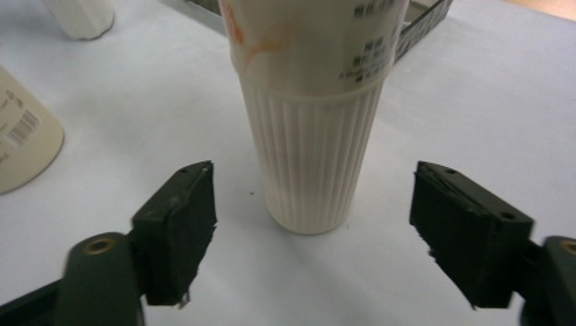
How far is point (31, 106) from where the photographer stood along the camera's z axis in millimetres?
204

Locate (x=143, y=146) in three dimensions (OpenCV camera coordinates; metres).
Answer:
(-0.110, -0.013, 0.225)

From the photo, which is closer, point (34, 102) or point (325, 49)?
point (325, 49)

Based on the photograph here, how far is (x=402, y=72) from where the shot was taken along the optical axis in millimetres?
252

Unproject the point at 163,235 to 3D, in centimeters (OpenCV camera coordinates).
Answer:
(-2.7, 1.6, 6.5)

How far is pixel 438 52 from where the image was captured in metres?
0.264

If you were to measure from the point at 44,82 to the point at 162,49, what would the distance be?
0.368ft

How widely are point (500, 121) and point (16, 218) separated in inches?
13.65

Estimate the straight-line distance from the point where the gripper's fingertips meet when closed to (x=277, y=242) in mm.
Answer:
79

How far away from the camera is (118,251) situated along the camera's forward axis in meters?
0.061

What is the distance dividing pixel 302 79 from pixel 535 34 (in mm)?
307

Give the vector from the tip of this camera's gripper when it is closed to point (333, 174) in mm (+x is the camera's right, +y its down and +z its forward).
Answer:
(11, -1, 14)

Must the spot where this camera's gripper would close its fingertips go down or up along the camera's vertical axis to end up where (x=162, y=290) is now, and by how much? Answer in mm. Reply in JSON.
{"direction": "down", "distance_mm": 23}

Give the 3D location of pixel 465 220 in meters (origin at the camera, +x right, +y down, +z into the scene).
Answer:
(0.045, 0.015, 0.074)

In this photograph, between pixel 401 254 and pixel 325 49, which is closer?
pixel 325 49

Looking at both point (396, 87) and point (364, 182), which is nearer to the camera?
point (364, 182)

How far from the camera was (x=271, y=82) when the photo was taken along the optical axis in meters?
0.087

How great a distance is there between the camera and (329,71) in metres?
0.080

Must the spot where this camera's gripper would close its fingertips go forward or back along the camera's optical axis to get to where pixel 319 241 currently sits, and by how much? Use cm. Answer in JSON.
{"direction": "forward", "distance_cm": 6.4}

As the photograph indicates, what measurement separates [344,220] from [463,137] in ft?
0.364

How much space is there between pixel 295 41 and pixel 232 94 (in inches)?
7.23

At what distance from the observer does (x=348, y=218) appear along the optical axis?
7.22 inches

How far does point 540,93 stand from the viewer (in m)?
0.230

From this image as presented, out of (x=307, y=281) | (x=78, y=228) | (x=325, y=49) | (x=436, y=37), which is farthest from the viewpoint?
(x=436, y=37)

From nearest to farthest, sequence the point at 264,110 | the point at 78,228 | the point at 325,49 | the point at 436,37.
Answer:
the point at 325,49 → the point at 264,110 → the point at 78,228 → the point at 436,37

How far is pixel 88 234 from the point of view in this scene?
0.613ft

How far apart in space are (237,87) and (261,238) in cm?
13.6
